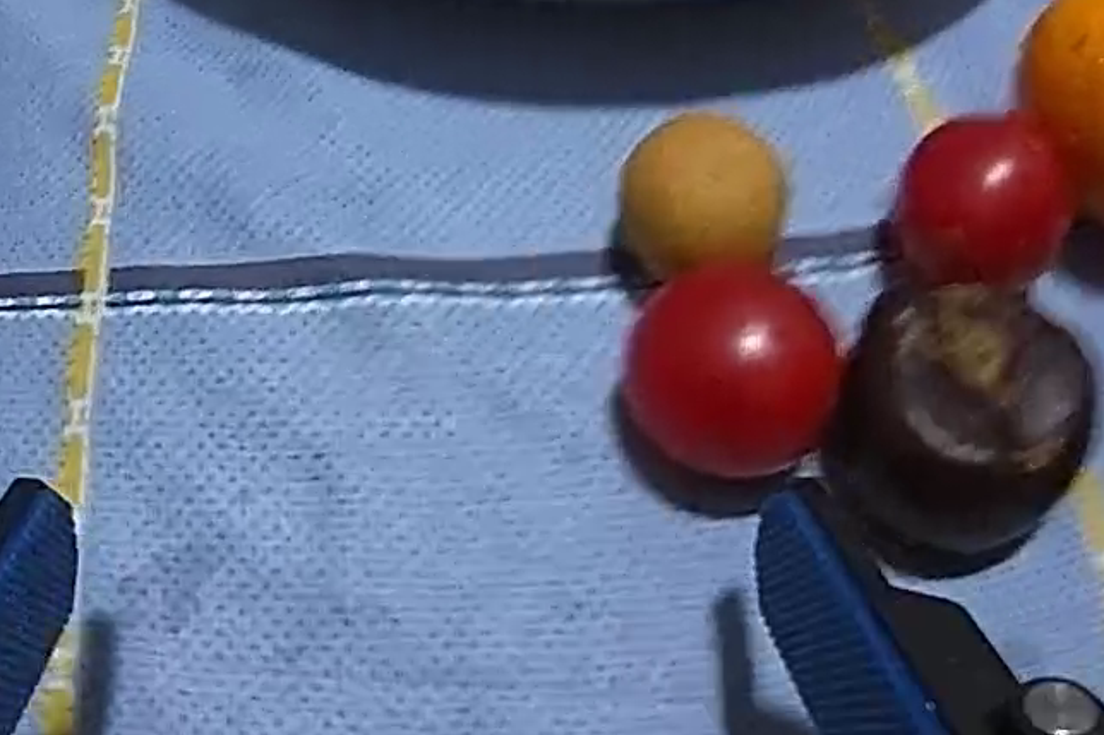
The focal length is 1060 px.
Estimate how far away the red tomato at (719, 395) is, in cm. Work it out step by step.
Physical size ≈ 2.8 cm
Edges: (685, 465), (779, 276)
Apparent size = √((779 - 685)² + (465 - 276)²) = 211 px
Distance from the camera = focal length × physical size / apparent size = 1060 × 2.8 / 211 = 14.1 cm
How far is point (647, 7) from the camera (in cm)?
20.9
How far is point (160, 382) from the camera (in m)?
0.165
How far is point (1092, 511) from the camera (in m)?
0.133
